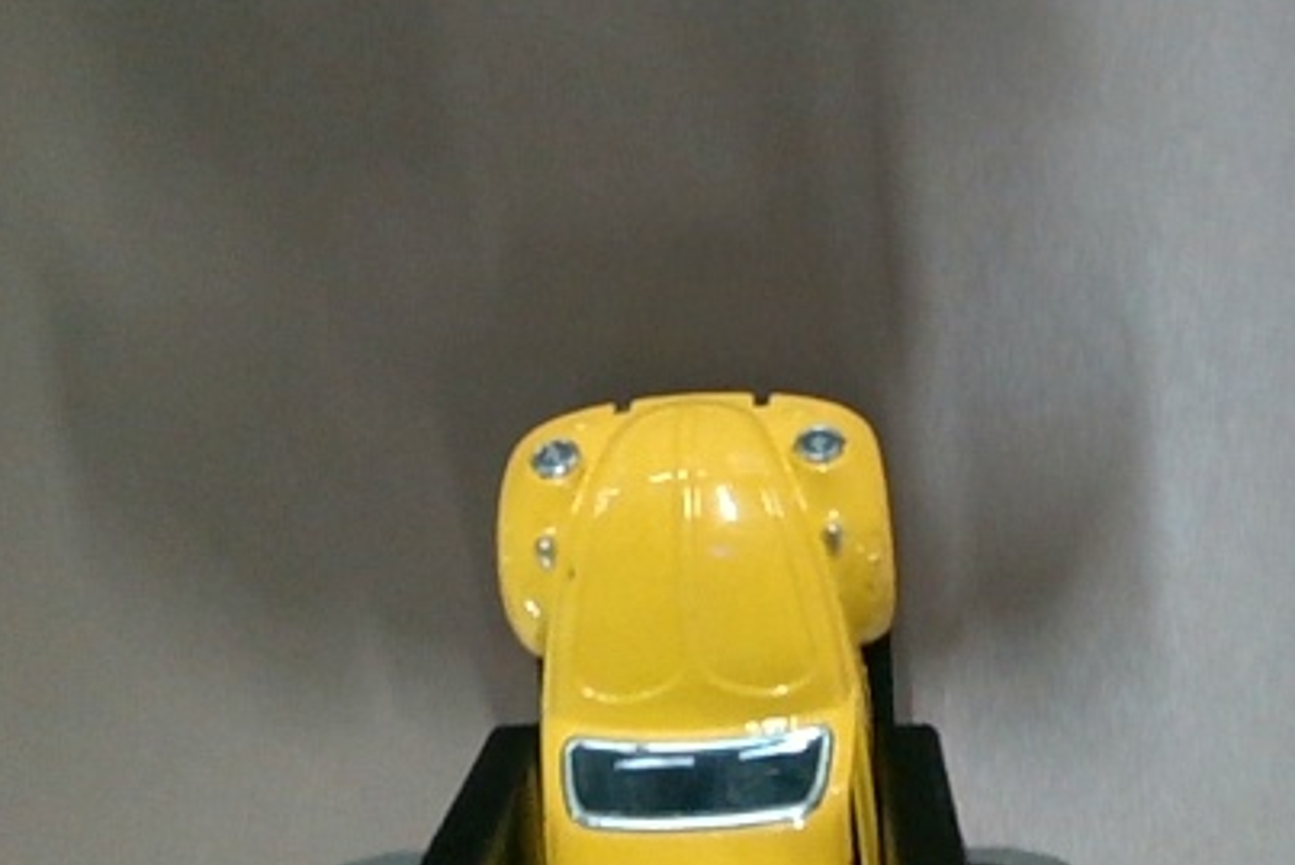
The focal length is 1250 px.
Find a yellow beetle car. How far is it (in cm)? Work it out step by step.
Pixel: (695, 541)
Edges: (546, 746), (870, 743)
Size in pixels = √((870 - 546)² + (746 - 743)²) = 324 px
Physical size ≈ 3.4 cm
Depth = focal length × physical size / size in pixels = 1250 × 3.4 / 324 = 13.1 cm
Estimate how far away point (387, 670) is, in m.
0.172
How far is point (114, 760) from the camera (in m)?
0.175
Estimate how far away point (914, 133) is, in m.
0.158
